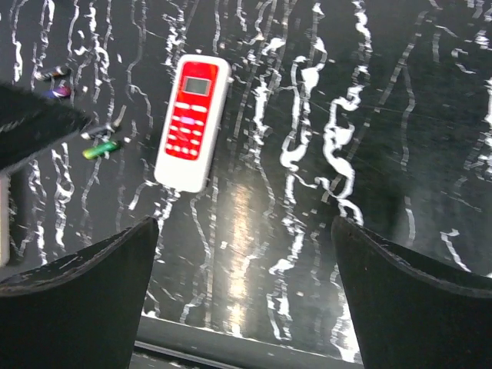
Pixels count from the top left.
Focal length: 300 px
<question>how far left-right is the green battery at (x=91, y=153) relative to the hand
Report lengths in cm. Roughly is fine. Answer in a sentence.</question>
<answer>The TCP must translate sideways to align with the green battery at (x=91, y=153), by 18 cm left.</answer>
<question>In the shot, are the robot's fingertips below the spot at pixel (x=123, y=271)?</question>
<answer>No.</answer>
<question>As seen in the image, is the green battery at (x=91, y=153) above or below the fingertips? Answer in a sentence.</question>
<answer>The green battery at (x=91, y=153) appears above the fingertips in the image.</answer>
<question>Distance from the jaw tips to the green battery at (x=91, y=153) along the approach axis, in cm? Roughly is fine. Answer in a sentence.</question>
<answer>The forward distance from the fingertips along the gripper's axis to the green battery at (x=91, y=153) is 17 cm.</answer>
